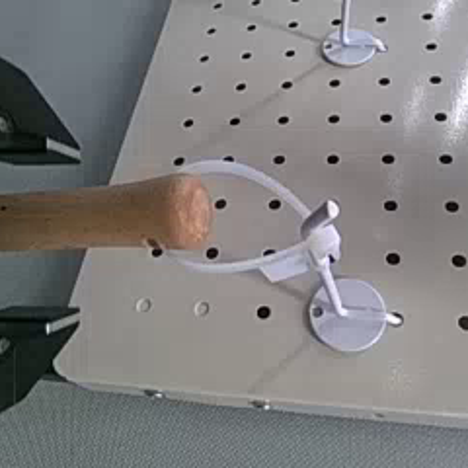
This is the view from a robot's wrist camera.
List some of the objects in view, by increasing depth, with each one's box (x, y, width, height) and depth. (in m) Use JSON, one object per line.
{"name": "white ring tool holder", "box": [170, 162, 232, 189], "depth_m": 0.183}
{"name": "white ring tool holder", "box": [322, 0, 66, 66], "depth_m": 0.264}

